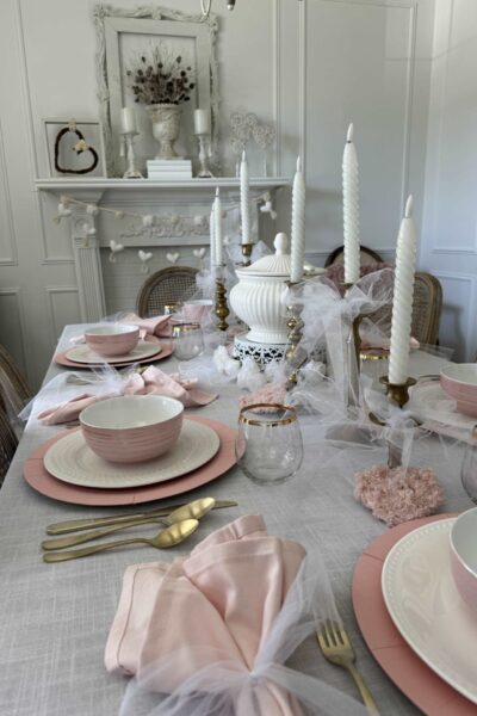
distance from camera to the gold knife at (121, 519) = 85.9 cm
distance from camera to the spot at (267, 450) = 95.1 cm
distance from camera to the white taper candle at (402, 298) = 85.2 cm
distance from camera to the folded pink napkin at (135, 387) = 129.9 cm
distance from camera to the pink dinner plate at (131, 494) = 90.7 cm
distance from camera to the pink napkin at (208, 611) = 64.1 cm
